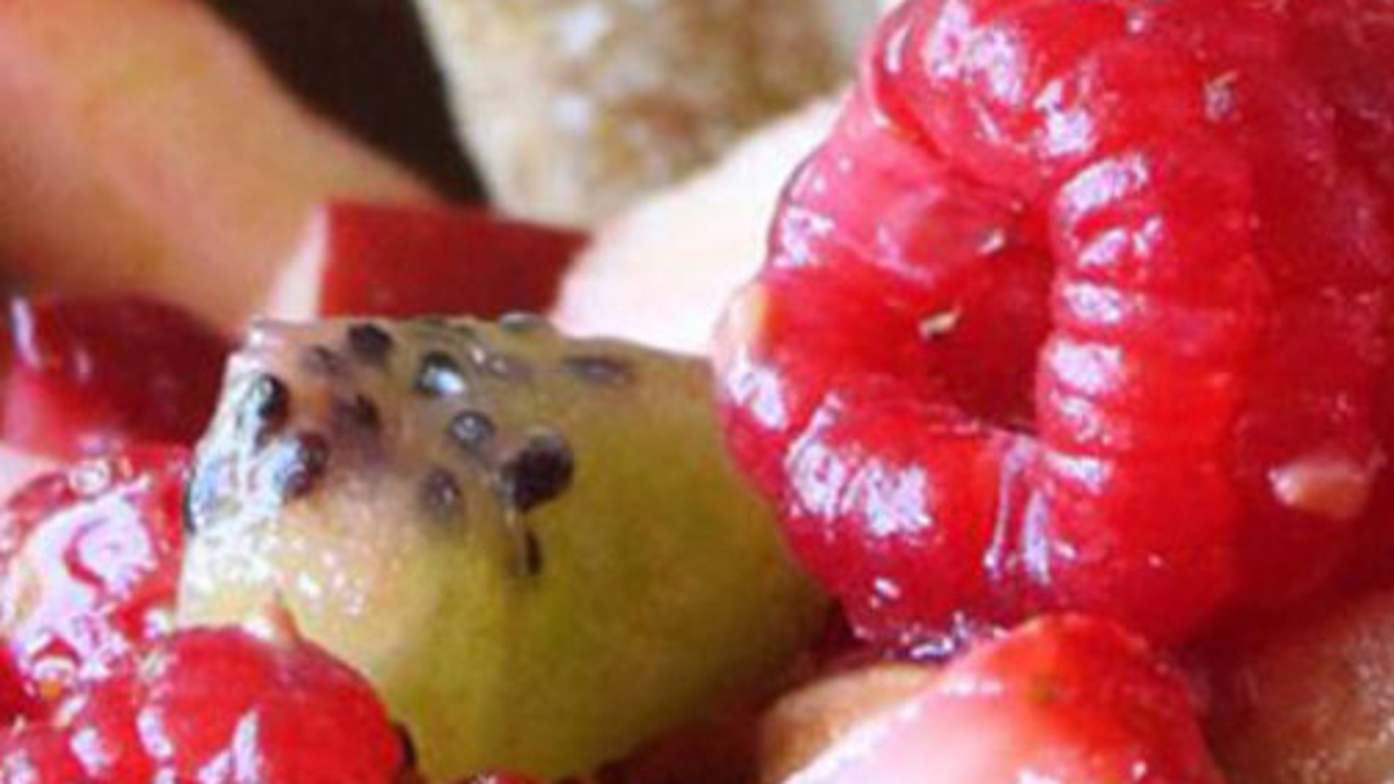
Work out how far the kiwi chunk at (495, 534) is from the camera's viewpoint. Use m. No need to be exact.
0.12 m.
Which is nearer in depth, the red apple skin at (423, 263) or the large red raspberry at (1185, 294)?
The large red raspberry.
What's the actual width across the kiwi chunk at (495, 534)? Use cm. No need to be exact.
1 cm.
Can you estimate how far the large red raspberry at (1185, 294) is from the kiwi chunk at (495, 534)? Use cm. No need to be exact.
2 cm.
